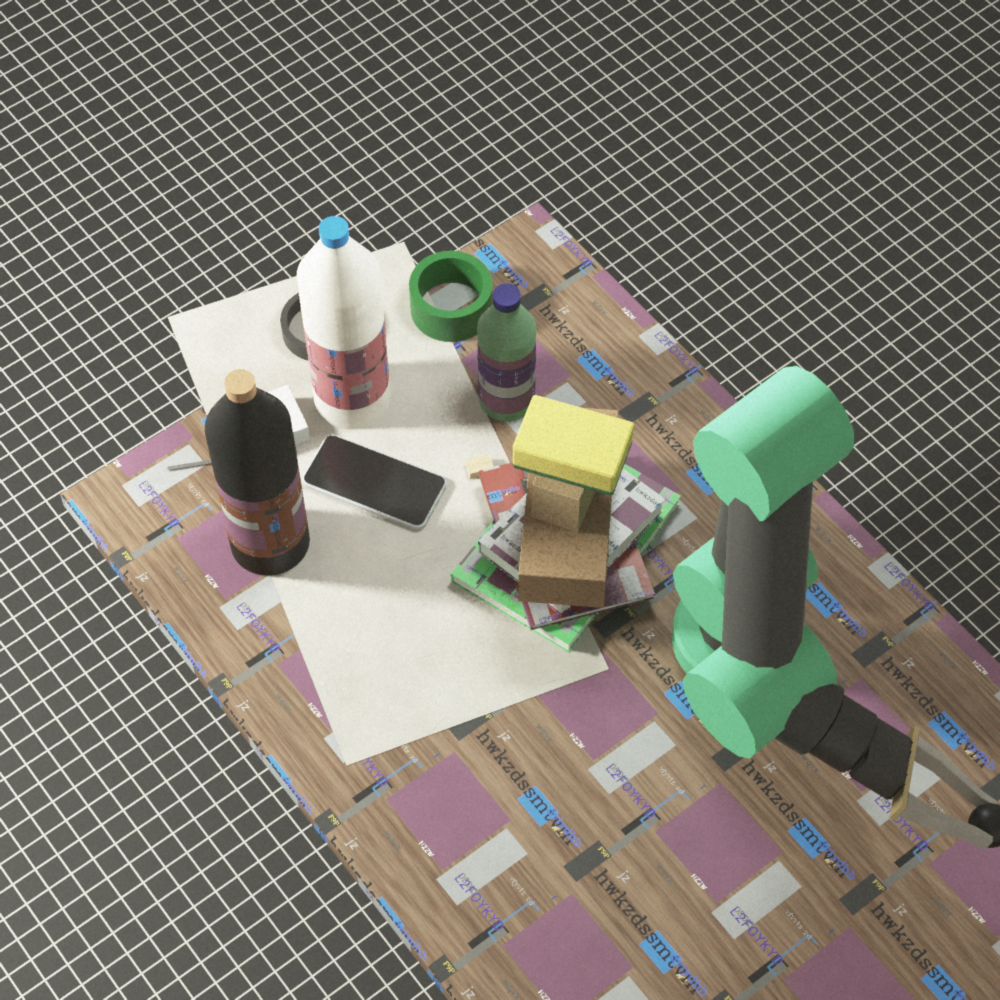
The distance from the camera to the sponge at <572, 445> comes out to 2.2 meters.
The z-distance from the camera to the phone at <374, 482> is 2.4 meters.
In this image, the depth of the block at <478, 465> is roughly 2.4 meters.
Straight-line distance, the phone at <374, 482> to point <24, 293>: 1.3 meters.
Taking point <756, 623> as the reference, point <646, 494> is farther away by 0.3 meters.
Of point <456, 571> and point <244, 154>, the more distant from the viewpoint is point <244, 154>.
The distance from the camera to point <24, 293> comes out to 3.4 meters.
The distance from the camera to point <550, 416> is 2.2 meters.
